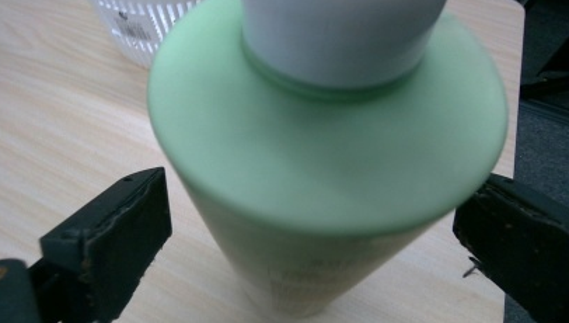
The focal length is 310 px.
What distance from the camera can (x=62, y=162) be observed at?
0.26 meters

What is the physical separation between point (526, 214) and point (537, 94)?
1.51 meters

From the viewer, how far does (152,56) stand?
29.7cm

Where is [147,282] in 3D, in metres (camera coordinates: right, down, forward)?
(-0.096, 0.085, 0.213)

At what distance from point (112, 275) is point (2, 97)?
13.68 inches

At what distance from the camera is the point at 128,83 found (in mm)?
312

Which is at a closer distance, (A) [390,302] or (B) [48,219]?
(A) [390,302]

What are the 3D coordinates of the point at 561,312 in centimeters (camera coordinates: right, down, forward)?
(5.5, 3.0, 6.1)

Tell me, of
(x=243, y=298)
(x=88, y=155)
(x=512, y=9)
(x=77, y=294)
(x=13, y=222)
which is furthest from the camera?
(x=512, y=9)

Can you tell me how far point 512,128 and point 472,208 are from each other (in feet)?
0.91

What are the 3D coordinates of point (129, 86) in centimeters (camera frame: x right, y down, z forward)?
(-15.9, -7.7, 31.0)

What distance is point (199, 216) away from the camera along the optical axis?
0.785ft

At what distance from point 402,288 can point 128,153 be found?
0.25 meters

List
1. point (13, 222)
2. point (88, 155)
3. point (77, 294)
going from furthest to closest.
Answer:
point (88, 155), point (13, 222), point (77, 294)

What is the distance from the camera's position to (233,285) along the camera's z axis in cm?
21.4

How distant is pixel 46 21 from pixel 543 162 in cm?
141.5

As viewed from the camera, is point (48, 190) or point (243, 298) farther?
point (48, 190)

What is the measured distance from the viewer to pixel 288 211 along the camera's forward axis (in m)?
0.06

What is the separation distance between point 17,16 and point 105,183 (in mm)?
284

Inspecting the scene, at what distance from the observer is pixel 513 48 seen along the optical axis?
1.186 ft

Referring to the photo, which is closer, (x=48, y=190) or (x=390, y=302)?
(x=390, y=302)

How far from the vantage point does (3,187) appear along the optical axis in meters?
0.25

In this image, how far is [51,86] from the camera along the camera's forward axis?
30.8cm
